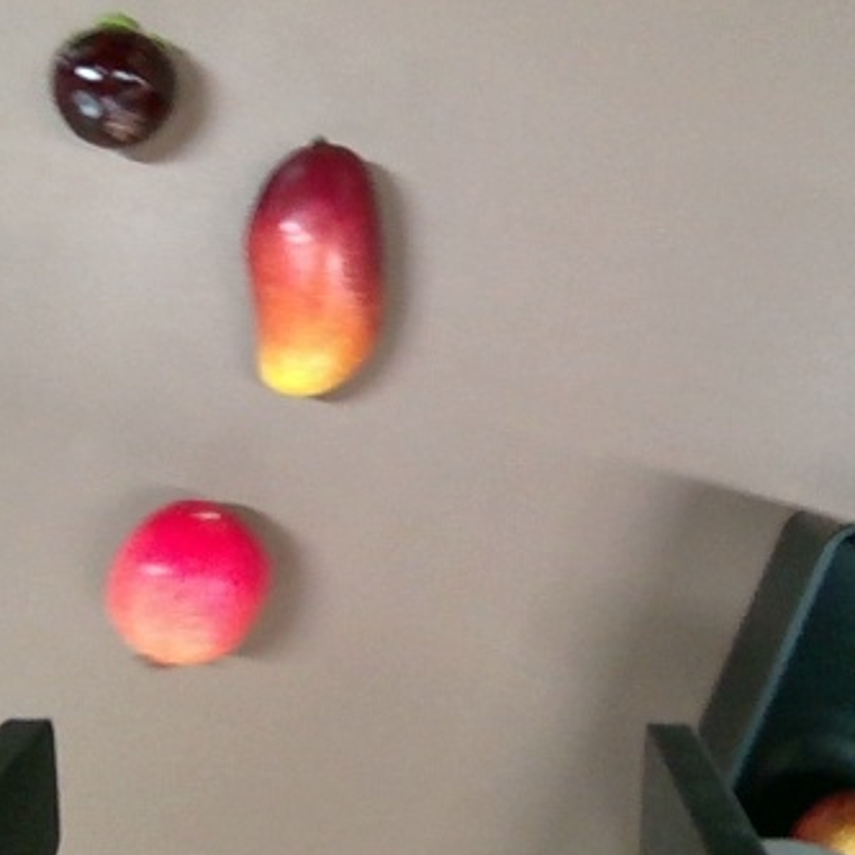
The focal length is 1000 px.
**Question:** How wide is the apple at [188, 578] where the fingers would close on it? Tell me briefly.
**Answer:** Best guess: 7.9 centimetres.

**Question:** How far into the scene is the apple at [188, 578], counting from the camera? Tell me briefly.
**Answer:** Depth: 46.7 centimetres.

